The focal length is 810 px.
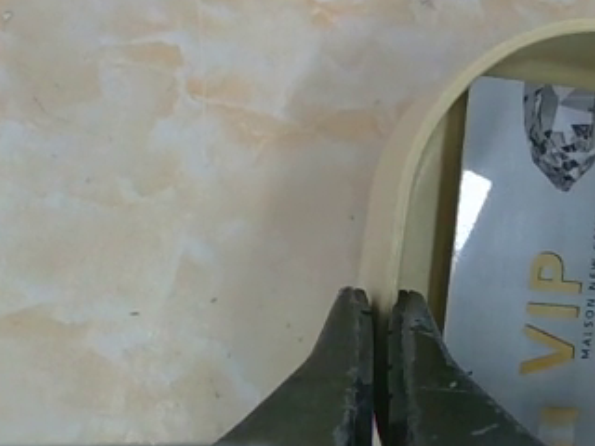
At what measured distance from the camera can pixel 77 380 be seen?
194 mm

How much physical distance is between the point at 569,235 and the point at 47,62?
0.13 m

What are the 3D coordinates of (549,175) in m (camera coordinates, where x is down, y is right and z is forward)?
(-0.010, 0.054, 0.167)

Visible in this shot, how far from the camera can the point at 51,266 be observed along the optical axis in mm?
196

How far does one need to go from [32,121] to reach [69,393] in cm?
6.4

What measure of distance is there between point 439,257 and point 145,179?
7.4 centimetres

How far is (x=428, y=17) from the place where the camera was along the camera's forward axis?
0.20 metres

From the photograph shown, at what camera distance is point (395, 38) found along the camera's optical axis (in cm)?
20.2

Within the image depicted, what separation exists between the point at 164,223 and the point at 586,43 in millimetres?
105

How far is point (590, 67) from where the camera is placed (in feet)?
0.54

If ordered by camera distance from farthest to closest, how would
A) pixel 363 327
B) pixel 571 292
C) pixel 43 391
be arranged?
pixel 43 391
pixel 571 292
pixel 363 327

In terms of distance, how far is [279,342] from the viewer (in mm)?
197

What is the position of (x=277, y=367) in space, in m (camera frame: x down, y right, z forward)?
(0.034, -0.004, 0.197)

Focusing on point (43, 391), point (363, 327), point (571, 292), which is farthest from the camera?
point (43, 391)

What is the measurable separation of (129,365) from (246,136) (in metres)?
0.06

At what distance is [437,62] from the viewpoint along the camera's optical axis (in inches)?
7.97

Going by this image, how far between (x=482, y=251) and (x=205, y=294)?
0.07 m

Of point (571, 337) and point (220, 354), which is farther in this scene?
point (220, 354)

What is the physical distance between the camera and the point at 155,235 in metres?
0.20

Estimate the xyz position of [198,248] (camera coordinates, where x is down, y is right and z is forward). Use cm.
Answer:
(0.6, -2.3, 19.7)

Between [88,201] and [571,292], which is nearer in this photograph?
[571,292]

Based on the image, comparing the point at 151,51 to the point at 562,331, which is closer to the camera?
the point at 562,331

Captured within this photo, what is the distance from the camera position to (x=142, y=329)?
0.20 metres
